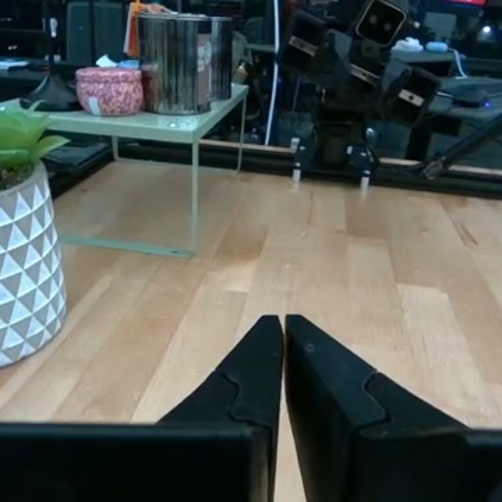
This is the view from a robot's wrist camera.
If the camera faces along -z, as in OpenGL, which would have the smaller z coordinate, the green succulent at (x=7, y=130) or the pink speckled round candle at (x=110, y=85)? The pink speckled round candle
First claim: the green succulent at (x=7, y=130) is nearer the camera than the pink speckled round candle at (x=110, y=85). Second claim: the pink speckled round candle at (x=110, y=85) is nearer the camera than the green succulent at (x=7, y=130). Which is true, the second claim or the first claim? The first claim
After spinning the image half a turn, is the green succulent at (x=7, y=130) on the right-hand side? Yes
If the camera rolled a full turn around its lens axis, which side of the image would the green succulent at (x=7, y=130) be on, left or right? Left
